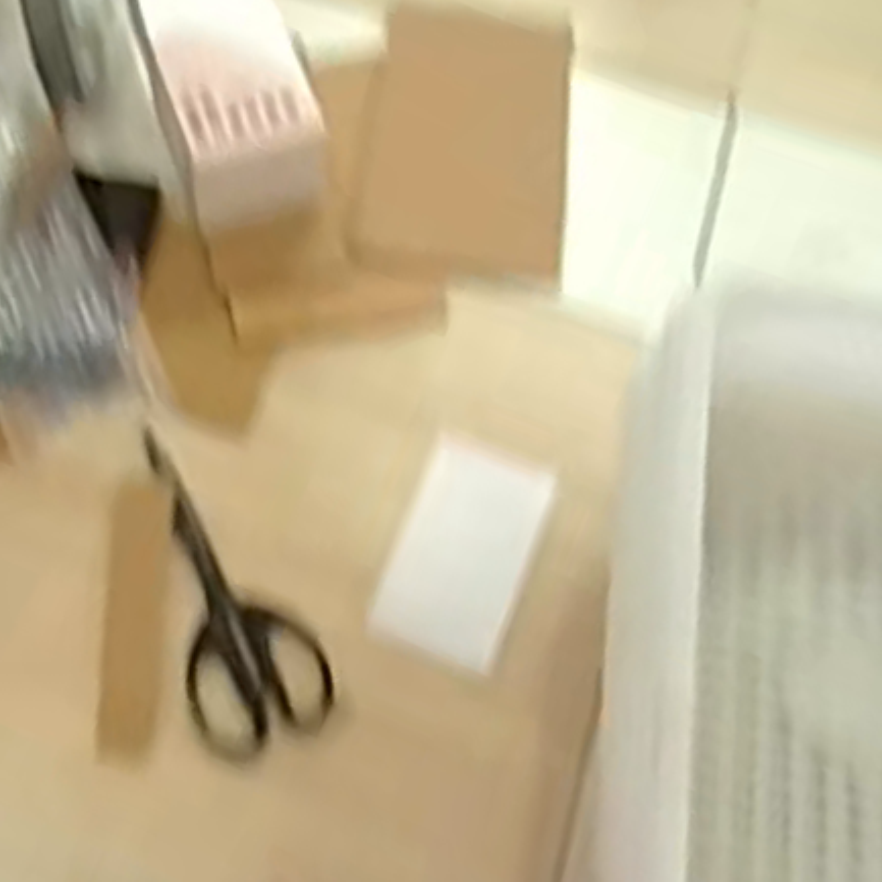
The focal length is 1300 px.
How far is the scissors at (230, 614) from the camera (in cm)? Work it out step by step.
Opposite edges: (141, 432), (270, 731)
Physical size across the line of sight ≈ 18.9 cm
Size in pixels = sqrt((270 - 141)^2 + (731 - 432)^2) = 326 px
Depth = focal length * physical size / size in pixels = 1300 * 18.9 / 326 = 75.4 cm
